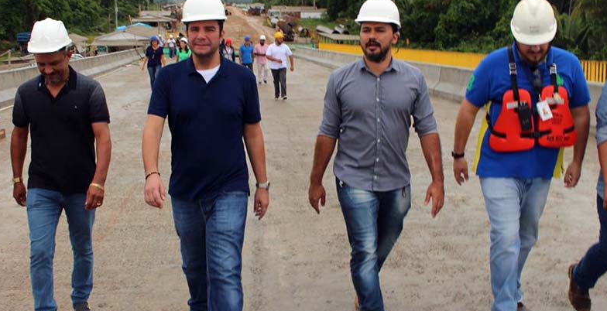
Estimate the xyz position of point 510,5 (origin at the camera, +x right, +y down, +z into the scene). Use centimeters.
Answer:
(1513, -1095, 5923)

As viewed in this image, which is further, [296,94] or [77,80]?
[296,94]

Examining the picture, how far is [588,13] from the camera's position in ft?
127

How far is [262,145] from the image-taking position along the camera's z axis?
4489 millimetres

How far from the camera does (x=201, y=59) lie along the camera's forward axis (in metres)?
4.31

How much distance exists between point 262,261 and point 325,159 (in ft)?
5.90

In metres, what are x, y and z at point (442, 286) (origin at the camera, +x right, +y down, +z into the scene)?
(0.97, 0.92, 5.66)

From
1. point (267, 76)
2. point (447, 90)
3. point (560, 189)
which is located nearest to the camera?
point (560, 189)

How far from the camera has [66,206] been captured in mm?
4804

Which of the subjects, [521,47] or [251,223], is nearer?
[521,47]

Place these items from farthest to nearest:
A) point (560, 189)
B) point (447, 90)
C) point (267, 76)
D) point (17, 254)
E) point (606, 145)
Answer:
point (267, 76) → point (447, 90) → point (560, 189) → point (17, 254) → point (606, 145)

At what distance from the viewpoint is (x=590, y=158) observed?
10.7 meters

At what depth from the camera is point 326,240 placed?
22.6ft

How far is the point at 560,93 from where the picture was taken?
454 centimetres

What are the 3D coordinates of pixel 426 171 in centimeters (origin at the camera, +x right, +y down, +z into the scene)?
(151, 20, 993)

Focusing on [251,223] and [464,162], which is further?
[251,223]

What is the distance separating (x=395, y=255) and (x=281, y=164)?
14.2 ft

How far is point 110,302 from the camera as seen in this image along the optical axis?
5386 millimetres

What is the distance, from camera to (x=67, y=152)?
4.69 meters

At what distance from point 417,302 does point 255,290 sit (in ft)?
3.71

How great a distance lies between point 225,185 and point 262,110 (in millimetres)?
12918

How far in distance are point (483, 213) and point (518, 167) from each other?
11.0 feet

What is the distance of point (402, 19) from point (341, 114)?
73826 mm
